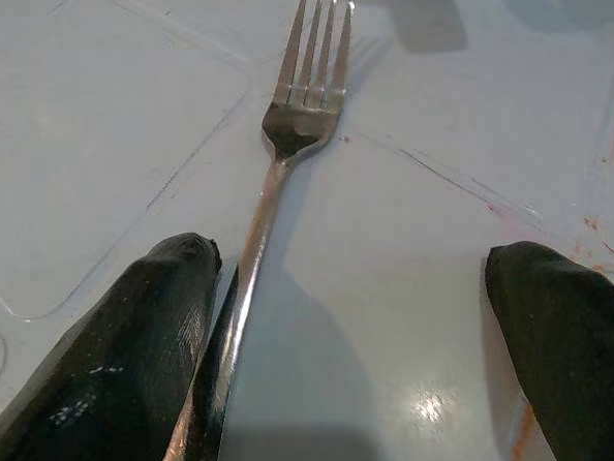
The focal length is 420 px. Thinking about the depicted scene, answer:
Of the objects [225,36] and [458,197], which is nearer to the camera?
[458,197]

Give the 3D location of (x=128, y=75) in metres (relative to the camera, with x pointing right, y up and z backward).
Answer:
(-0.063, 0.055, -0.148)

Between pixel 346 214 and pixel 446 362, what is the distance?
0.146ft

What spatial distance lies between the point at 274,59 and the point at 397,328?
101mm

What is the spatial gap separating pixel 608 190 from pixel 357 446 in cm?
9.4

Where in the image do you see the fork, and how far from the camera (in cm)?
(292,139), 12.7 cm

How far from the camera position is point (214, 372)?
0.313ft

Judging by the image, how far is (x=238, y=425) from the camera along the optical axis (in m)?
0.089

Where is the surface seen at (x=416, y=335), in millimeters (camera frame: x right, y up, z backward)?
(25, -24, -97)

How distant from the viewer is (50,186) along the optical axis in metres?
0.125

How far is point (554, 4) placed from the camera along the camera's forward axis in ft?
0.503

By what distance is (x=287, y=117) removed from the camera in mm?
131

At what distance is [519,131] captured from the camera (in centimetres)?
12.5

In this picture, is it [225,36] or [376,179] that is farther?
[225,36]

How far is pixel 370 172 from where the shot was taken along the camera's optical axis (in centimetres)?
12.0

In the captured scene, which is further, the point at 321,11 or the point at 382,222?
the point at 321,11

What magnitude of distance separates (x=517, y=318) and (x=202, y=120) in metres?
0.106

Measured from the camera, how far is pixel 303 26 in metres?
0.154
